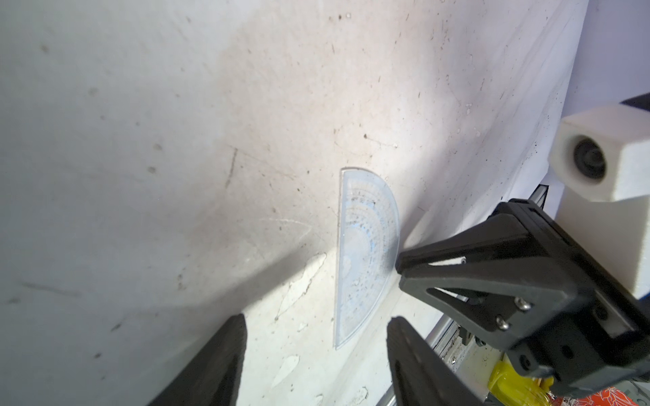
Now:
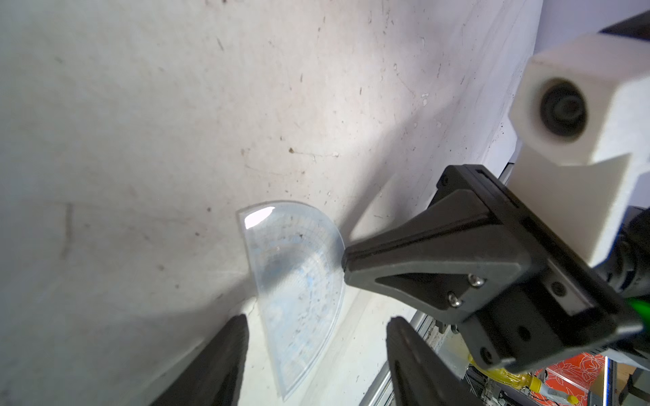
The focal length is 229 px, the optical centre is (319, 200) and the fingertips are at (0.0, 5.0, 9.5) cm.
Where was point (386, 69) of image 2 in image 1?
[440, 79]
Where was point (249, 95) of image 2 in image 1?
[344, 88]
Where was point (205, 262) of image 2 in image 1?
[299, 214]
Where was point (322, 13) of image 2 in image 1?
[399, 29]
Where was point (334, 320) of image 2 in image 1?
[380, 294]
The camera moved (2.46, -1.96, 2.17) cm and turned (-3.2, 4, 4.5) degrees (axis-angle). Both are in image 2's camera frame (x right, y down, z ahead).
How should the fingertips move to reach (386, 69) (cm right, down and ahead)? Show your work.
Same point in image 1: (440, 79)
Lens distortion: small
Corrected for the turn = (440, 79) rotated by (3.2, -4, -4.5) degrees = (414, 58)
Shift in x = 414 - 386 = 28 px
Pixels from centre = 414 - 319 = 95 px
Depth = (focal length * move right - pixels from centre * move ahead) / shift = (229 * 2.46 - 95 * 2.17) / 28 = (563.34 - 206.15) / 28 = 357.19 / 28 = 12.8 cm
Right of the camera: about 3.7 cm
Down from the camera: about -6.9 cm
From the fingertips = (right, down, depth) - fingertips = (3.7, -6.9, 12.8) - (0.0, 5.0, 9.5) = (3.7, -11.9, 3.3) cm
Between the fingers? no
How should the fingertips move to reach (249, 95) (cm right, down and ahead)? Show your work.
Same point in image 1: (344, 88)
Lens distortion: small
Corrected for the turn = (344, 88) rotated by (3.2, -4, -4.5) degrees = (319, 71)
Shift in x = 319 - 249 = 70 px
Pixels from centre = 319 - 319 = 0 px
Depth = (focal length * move right - pixels from centre * move ahead) / shift = (229 * 2.46 - 0 * 2.17) / 70 = (563.34 - 0) / 70 = 563.34 / 70 = 8.0 cm
Right of the camera: about -2.5 cm
Down from the camera: about -3.4 cm
From the fingertips = (right, down, depth) - fingertips = (-2.5, -3.4, 8.0) - (0.0, 5.0, 9.5) = (-2.5, -8.4, -1.5) cm
Between the fingers? no
